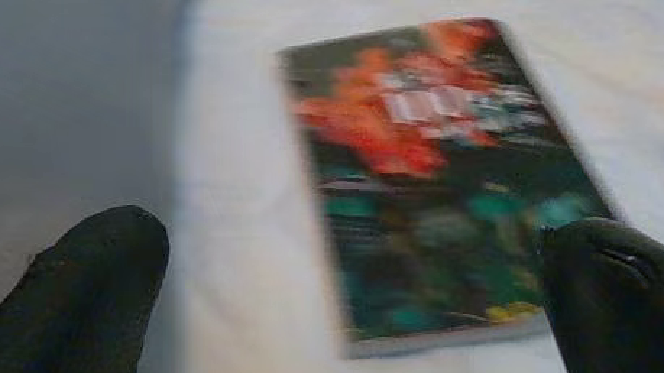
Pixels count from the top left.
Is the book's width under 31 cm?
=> yes
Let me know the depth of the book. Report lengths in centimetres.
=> about 31.2 cm
